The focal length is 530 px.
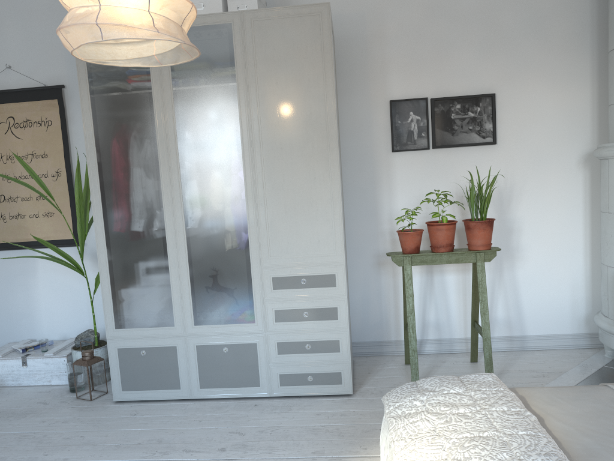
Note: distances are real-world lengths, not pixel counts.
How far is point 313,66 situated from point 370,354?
198cm

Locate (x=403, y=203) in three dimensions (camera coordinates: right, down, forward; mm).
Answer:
(659, -254, 3641)

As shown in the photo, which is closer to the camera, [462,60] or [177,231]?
[177,231]

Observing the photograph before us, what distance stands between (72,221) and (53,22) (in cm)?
139

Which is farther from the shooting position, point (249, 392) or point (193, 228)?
point (193, 228)

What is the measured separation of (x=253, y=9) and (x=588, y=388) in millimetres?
2380

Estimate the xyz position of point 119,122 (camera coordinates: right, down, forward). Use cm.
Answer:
(-214, -134, 606)

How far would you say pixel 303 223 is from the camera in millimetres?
2969

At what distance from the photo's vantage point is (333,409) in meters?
2.91

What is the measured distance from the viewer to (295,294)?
119 inches

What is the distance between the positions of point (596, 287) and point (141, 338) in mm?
2978

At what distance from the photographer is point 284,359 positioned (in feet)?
10.1

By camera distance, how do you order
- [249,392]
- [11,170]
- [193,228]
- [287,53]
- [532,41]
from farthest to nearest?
1. [193,228]
2. [11,170]
3. [532,41]
4. [249,392]
5. [287,53]

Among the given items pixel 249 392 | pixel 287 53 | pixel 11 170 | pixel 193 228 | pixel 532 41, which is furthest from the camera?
pixel 193 228

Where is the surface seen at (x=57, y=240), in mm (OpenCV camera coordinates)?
(-1809, 1, 3850)

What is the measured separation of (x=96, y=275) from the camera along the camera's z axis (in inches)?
153

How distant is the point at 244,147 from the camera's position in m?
2.94

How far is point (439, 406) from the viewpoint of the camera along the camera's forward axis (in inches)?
58.9

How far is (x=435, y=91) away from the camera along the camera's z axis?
3537 millimetres

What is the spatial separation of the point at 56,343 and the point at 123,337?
1.02m

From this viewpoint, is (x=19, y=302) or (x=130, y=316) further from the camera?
(x=130, y=316)

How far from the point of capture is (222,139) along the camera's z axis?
5.56 m

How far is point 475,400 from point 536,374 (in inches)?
76.1
